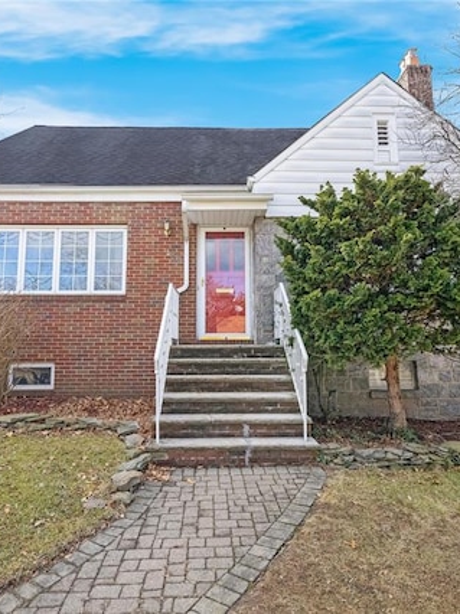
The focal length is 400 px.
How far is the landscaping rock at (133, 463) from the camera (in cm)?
442.6
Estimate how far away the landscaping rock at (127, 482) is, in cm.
401.6
